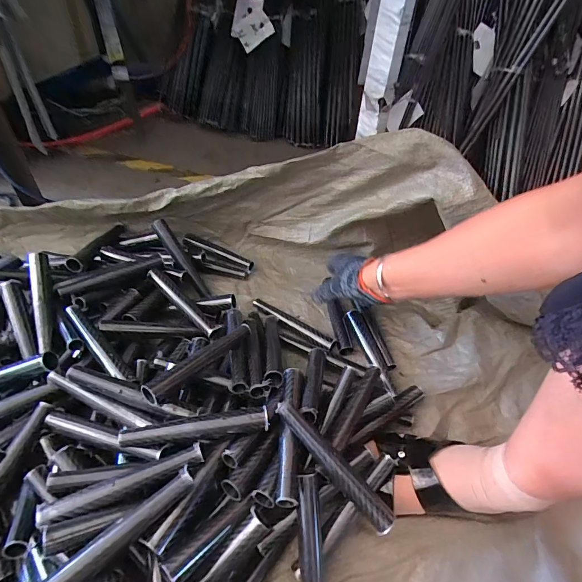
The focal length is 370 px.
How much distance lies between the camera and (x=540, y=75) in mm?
850

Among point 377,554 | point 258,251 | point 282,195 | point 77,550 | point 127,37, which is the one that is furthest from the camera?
point 127,37

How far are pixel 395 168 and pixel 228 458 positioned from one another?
1.336 ft

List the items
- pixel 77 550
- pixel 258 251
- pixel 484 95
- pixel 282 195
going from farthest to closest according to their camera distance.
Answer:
pixel 484 95 > pixel 258 251 > pixel 282 195 > pixel 77 550

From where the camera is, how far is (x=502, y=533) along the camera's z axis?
414 millimetres

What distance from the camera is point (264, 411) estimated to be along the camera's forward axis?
0.393 metres

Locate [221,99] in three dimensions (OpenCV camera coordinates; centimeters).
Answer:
(-20.1, -55.3, 107.5)

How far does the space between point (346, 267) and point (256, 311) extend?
173mm

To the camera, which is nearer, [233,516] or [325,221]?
[233,516]

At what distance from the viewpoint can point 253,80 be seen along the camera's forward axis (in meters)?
0.990

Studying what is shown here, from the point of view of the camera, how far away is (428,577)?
1.257ft

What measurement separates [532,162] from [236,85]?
2.559ft

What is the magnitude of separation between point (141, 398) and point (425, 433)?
35.9 cm

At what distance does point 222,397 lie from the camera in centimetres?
46.8

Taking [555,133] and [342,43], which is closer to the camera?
[555,133]

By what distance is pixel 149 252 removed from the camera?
25.81 inches

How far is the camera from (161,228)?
0.582m

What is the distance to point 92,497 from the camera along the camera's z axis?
34.3 cm

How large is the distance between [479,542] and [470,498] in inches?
3.07

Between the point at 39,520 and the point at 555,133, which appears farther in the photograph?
the point at 555,133

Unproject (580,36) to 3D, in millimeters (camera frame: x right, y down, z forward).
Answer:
(650, -572, 835)

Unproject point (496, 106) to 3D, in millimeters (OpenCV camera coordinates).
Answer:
(443, -397, 802)

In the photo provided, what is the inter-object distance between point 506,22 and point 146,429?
1005 mm
